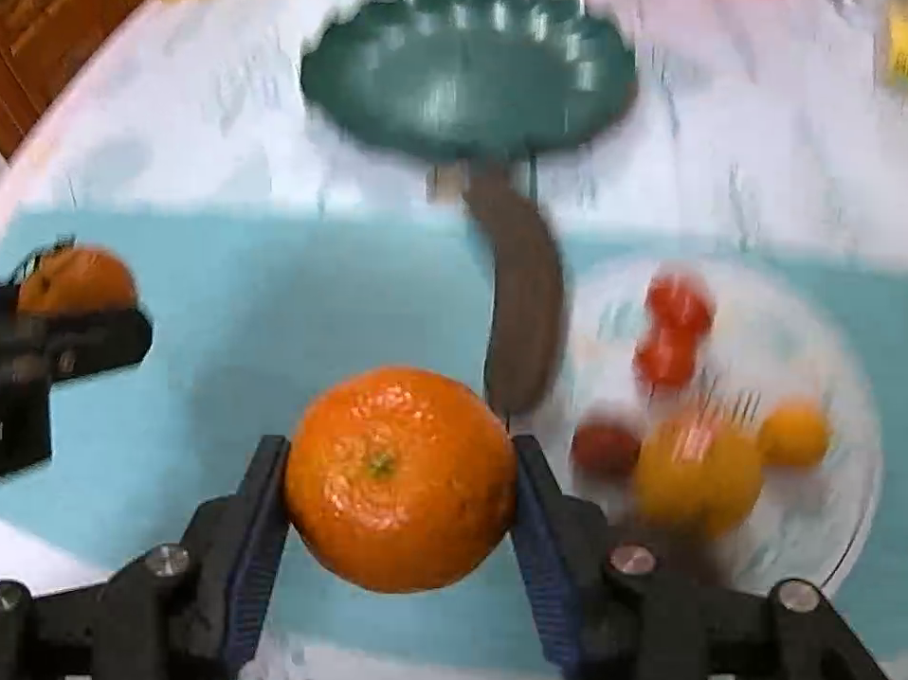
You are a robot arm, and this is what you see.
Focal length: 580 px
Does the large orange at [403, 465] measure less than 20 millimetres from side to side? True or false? false
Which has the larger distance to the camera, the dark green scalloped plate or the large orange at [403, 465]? the dark green scalloped plate
